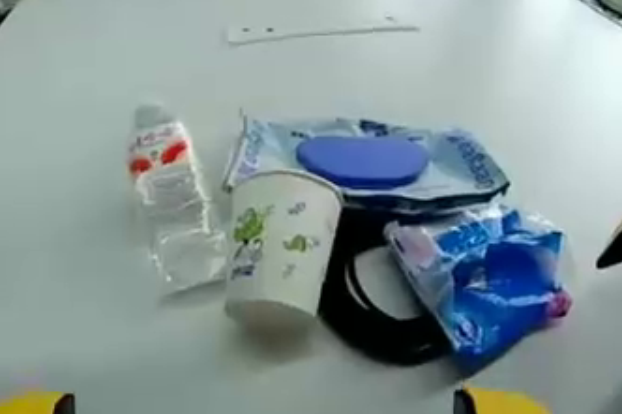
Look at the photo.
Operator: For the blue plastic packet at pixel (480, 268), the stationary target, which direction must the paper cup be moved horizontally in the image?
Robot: right
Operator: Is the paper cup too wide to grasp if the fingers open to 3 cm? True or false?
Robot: true
